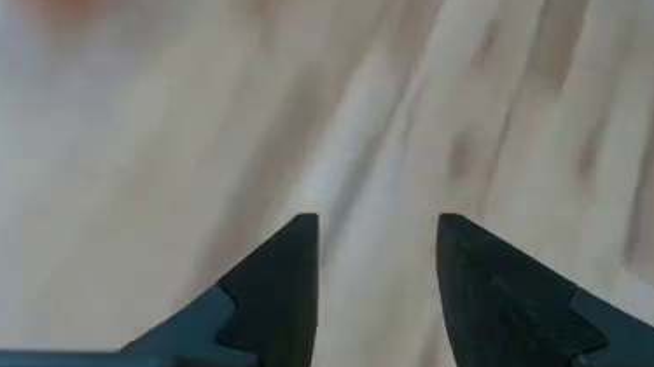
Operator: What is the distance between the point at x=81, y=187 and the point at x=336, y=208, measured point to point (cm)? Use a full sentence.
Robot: The actual distance between the point at x=81, y=187 and the point at x=336, y=208 is close to 18.7 cm.
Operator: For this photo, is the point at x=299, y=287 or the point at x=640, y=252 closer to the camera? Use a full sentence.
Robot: Of the point at x=640, y=252 and the point at x=299, y=287, the one nearer the lens is the point at x=299, y=287.
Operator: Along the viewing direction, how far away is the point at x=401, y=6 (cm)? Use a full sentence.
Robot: Along the camera's viewing axis, the point at x=401, y=6 is 50.3 cm out.
